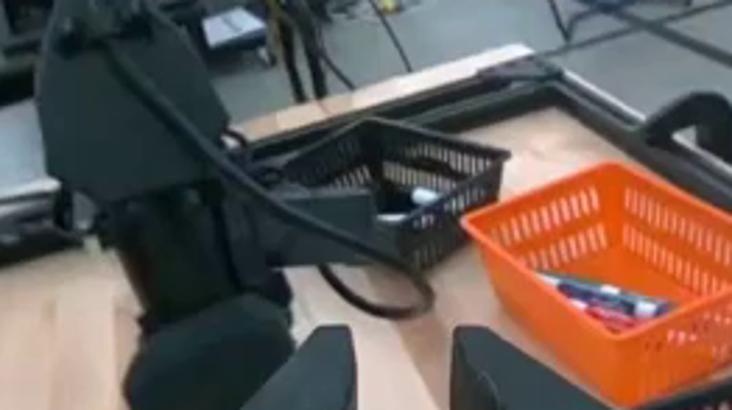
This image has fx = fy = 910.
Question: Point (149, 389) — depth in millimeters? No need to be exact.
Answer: 327

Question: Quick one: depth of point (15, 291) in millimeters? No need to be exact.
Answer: 690

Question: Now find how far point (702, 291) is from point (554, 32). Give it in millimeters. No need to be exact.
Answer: 3117

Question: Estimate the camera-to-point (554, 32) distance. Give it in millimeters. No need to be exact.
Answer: 3509

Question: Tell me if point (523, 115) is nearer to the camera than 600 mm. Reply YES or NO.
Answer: NO

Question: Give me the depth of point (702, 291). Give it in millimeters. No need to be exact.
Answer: 520

